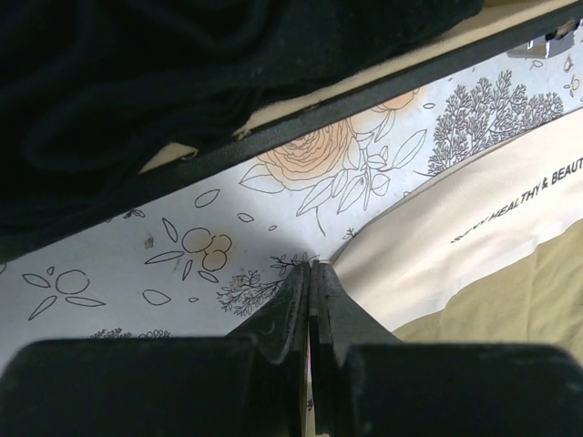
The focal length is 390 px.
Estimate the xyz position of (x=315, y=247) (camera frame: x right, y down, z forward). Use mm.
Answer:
(10, 11, 150)

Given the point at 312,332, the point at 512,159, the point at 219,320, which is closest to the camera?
the point at 312,332

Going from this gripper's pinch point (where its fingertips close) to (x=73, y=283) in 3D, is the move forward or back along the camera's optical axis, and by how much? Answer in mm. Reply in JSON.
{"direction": "back", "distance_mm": 31}

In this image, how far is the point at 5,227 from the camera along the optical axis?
0.049 metres

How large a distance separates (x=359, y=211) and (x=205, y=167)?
0.300 ft

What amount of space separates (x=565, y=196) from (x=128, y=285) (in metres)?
0.227

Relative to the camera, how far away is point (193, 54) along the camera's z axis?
0.148ft

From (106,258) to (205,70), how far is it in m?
0.090

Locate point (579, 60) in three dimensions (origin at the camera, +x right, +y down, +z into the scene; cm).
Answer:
(14.3, -7.8, 18.3)

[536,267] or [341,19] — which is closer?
[341,19]

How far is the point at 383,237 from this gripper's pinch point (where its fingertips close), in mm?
34

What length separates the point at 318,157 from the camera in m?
0.138

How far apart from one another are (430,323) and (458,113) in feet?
0.340

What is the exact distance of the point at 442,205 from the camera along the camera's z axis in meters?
0.170

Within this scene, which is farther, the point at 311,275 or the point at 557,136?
the point at 557,136

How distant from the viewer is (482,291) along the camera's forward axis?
20.7cm

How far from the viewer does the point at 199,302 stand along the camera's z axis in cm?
13.7

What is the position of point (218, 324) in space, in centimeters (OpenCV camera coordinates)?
(-2.6, 3.8, 14.3)

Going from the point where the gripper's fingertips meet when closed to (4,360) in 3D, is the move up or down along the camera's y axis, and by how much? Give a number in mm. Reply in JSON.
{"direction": "down", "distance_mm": 20}

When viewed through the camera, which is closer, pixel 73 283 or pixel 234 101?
pixel 234 101

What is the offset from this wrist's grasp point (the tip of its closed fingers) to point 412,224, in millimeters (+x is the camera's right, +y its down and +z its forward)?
(43, -18, 17)

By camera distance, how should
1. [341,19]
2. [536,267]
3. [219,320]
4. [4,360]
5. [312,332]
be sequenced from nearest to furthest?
1. [341,19]
2. [312,332]
3. [4,360]
4. [219,320]
5. [536,267]

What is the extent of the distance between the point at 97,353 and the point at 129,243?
0.303 feet

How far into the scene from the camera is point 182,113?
0.180 feet

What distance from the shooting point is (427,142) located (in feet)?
0.516

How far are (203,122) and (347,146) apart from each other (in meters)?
0.089

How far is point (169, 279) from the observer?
13.0 cm
